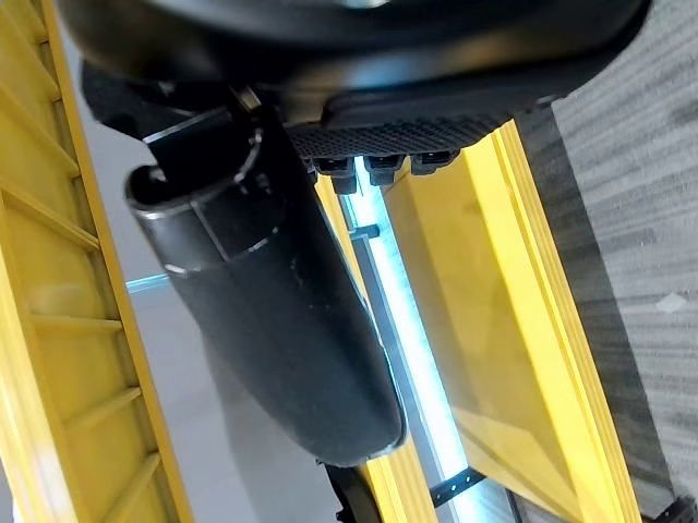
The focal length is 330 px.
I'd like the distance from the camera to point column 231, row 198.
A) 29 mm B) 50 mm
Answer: B
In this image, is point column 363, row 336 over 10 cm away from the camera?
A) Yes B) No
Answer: B
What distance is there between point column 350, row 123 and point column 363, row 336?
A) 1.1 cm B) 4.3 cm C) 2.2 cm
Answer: B
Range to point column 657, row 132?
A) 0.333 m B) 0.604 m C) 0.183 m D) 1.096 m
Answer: B
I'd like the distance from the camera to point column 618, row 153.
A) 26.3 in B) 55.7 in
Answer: A
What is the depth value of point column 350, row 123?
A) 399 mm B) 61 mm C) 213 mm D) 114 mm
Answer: B
